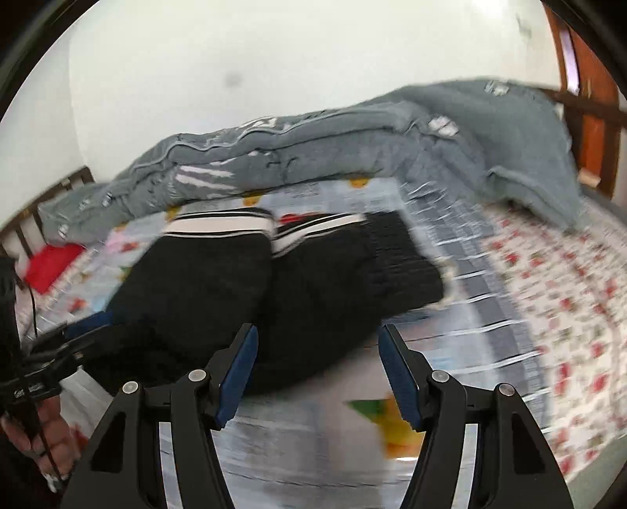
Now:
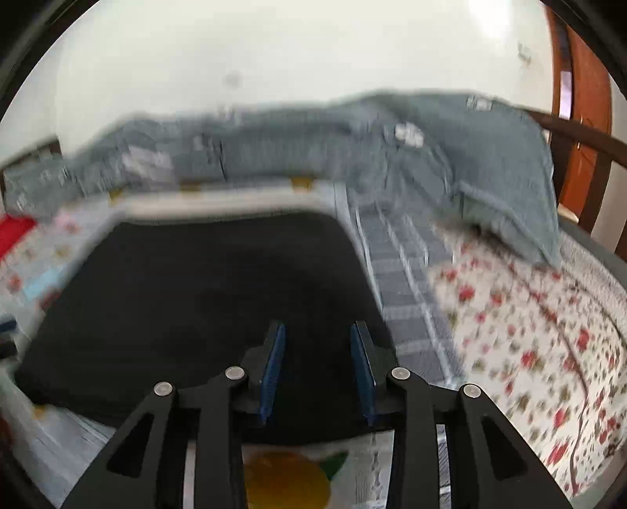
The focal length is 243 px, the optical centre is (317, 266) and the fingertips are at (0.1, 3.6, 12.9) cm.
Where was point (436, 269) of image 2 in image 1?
[485, 241]
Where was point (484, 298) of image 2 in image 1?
[526, 261]
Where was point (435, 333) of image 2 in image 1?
[494, 289]
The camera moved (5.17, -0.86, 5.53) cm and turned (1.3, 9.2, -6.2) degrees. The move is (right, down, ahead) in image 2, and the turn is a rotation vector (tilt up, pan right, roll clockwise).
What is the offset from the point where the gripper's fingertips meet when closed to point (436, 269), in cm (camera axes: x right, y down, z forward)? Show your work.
In image 1: (485, 241)
Lens distortion: too large to triangulate
Depth ≈ 26.1 cm
Right of the camera ≈ 14.0 cm
Down from the camera ≈ 0.4 cm
From the fingertips = (right, down, depth) − fingertips = (14.0, 0.4, 26.1) − (0.1, 3.6, 12.9) = (13.9, -3.2, 13.2) cm
Is that point where the fingertips would close? no
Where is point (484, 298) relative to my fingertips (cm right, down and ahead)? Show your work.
In image 1: (526, 261)
Lens distortion: too large to triangulate
Depth ≈ 22.3 cm
Right of the camera ≈ 18.7 cm
Down from the camera ≈ 3.6 cm
From the fingertips = (right, down, depth) − fingertips = (18.7, 3.6, 22.3) − (0.1, 3.6, 12.9) = (18.6, 0.0, 9.4) cm
Is that point where the fingertips would close? no
